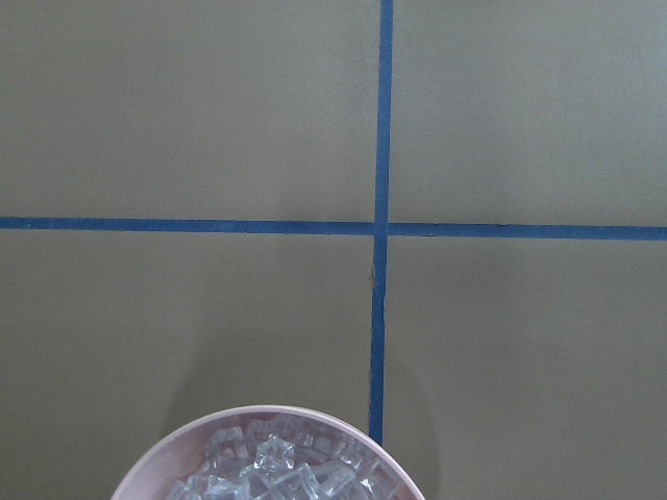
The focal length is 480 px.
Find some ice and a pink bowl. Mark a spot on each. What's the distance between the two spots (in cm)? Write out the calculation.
Ice: at (276, 452), depth ≈ 29.8 cm
Pink bowl: at (174, 457), depth ≈ 30.0 cm
Offset in the image plane ≈ 6.4 cm
Depth offset = 30.0 - 29.8 = 0.2 cm
Total distance = √(offset in the image plane² + depth offset²) = √(6.4² + 0.2²) = 6.4 cm
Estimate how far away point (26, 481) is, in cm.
37.3
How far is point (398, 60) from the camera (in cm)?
38.6
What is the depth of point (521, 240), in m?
0.360
